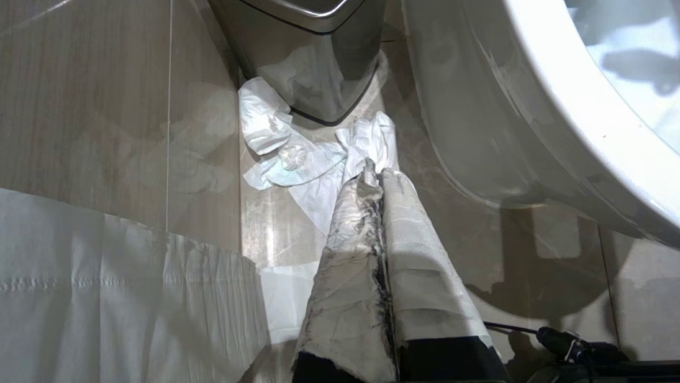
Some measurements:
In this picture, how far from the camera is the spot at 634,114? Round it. roughly 0.28 metres
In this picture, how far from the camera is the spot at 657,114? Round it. roughly 0.44 metres
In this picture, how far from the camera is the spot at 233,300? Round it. roughly 0.34 metres
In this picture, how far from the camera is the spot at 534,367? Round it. roughly 0.65 metres
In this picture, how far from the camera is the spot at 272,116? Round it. roughly 0.73 metres
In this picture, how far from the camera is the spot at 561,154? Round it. roughly 0.33 metres
